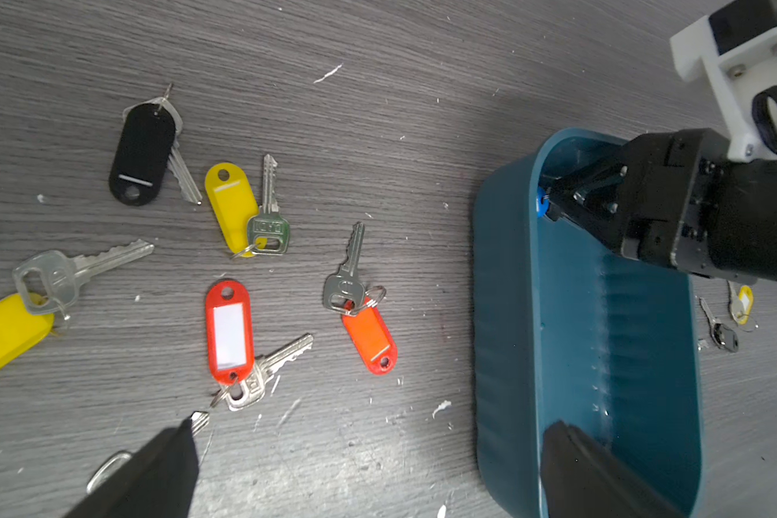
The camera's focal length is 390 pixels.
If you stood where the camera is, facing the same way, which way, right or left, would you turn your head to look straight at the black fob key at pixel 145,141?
left

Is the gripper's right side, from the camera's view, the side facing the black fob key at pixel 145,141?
no

